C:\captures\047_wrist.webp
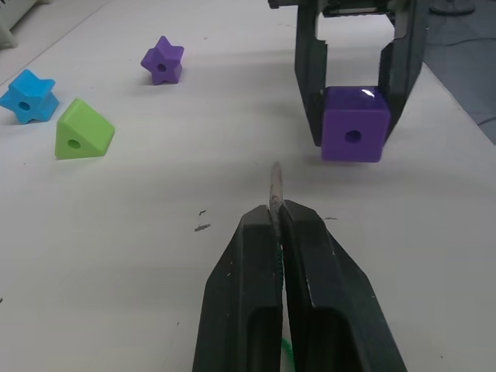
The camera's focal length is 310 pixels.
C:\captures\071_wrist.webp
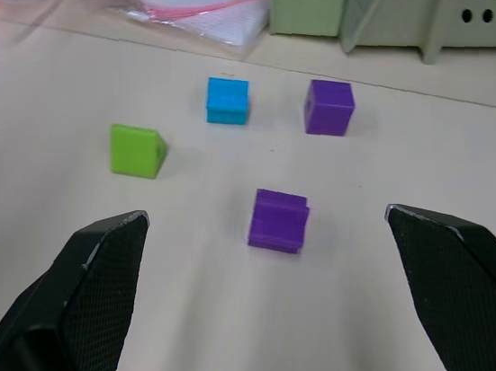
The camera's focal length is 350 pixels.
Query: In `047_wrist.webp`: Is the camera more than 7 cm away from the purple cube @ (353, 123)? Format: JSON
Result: {"answer": true}
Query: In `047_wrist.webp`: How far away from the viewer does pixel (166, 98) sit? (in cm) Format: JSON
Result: {"answer_cm": 25.1}
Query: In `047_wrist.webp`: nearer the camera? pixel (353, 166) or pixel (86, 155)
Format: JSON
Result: {"answer": "pixel (353, 166)"}
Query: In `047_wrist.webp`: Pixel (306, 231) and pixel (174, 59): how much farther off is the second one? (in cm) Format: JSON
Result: {"answer_cm": 18.1}
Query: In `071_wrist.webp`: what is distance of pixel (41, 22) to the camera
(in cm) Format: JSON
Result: {"answer_cm": 35.6}
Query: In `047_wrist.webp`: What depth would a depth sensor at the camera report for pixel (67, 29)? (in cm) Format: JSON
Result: {"answer_cm": 41.4}
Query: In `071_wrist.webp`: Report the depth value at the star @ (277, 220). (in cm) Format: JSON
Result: {"answer_cm": 18.7}
